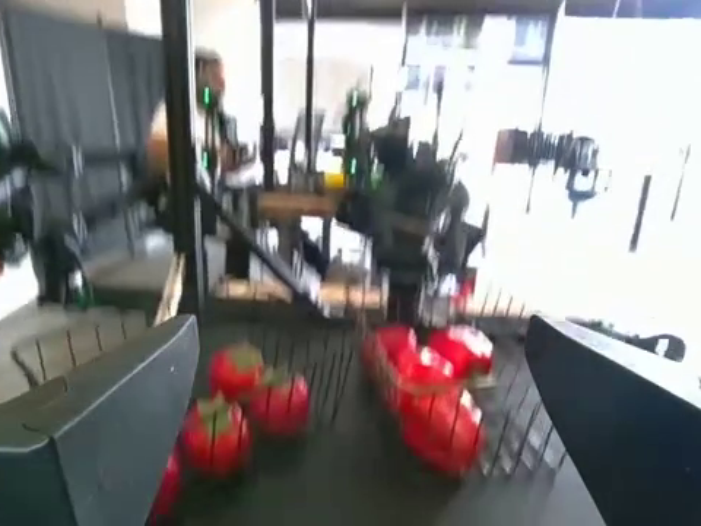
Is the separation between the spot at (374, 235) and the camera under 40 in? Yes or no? Yes.
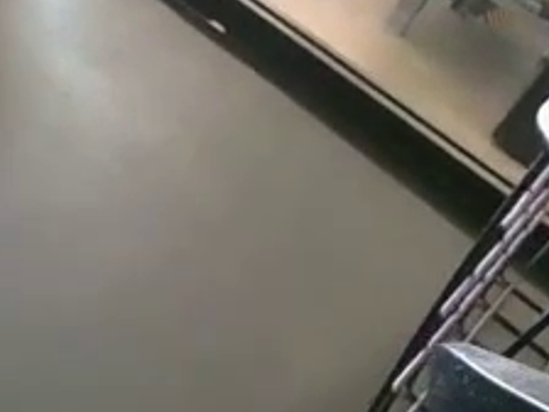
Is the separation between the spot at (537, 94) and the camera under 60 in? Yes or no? No.
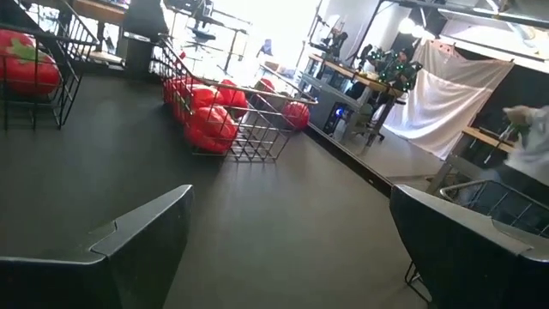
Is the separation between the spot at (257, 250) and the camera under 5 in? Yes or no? No.
